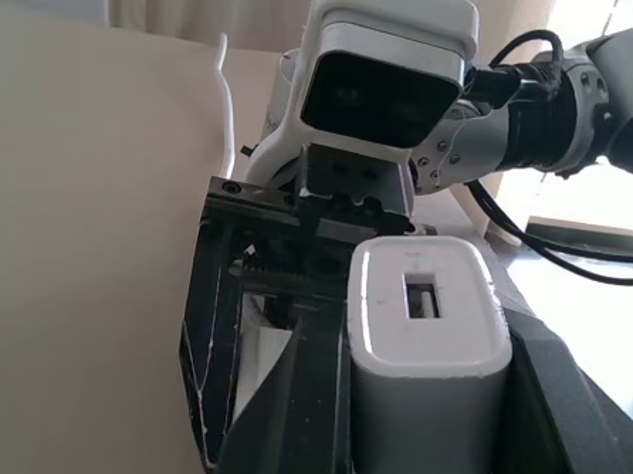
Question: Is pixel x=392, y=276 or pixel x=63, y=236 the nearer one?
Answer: pixel x=392, y=276

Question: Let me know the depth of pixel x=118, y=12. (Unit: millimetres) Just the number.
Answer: 1235

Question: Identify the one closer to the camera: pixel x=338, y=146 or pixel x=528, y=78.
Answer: pixel x=338, y=146

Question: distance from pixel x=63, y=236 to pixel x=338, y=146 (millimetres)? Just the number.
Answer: 146

